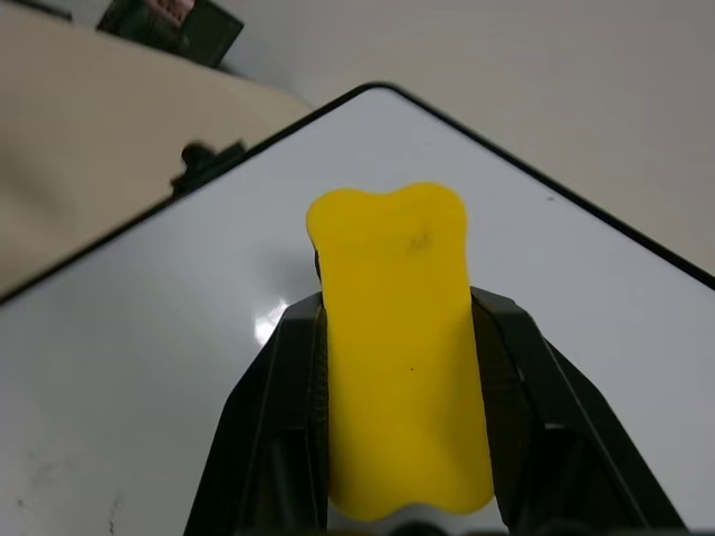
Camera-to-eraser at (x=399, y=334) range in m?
0.089 m
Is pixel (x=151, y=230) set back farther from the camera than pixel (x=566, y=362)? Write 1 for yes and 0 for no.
1
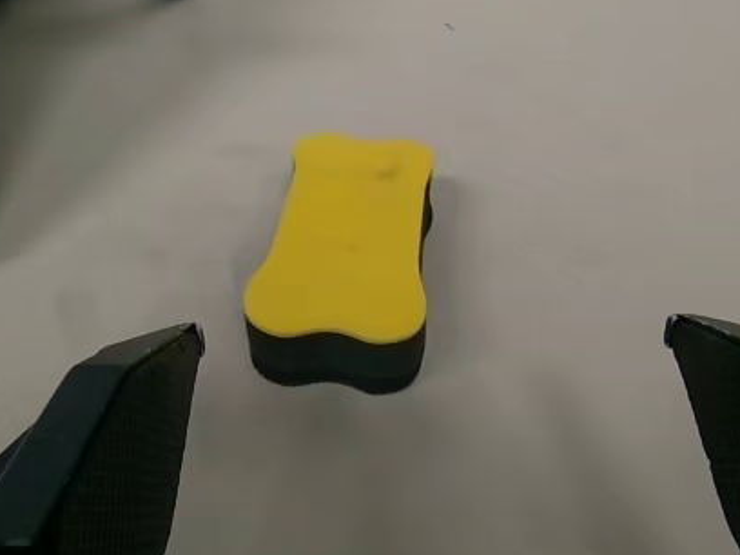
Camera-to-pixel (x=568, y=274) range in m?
0.169 m
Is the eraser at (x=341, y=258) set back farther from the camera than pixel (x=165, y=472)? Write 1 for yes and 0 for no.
1
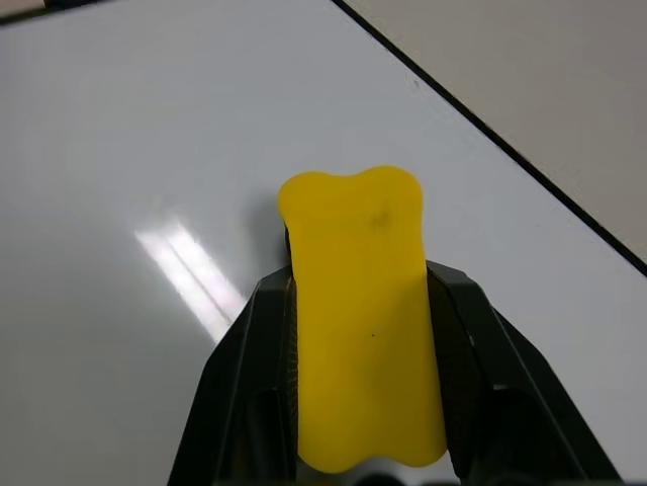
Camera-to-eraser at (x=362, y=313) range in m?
0.086 m
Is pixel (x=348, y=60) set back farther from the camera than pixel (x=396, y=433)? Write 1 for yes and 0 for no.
1
